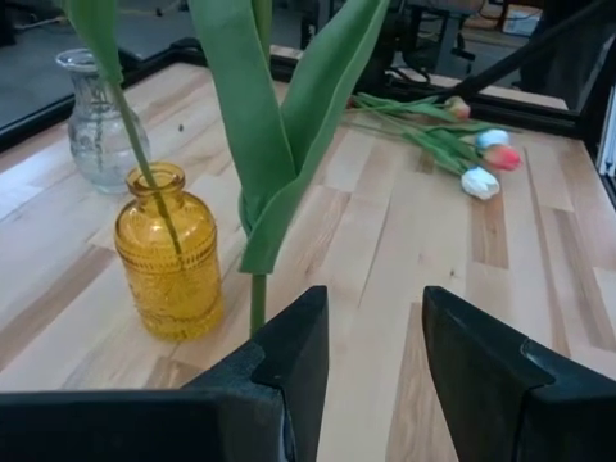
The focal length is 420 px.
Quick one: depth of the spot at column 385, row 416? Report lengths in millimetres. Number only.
279
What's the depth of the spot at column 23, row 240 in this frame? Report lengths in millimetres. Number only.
395
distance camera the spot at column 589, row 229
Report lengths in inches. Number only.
18.0
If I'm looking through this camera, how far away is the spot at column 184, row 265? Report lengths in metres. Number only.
0.276
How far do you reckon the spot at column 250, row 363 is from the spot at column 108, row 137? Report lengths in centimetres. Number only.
42.3
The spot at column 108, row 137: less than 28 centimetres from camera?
No.
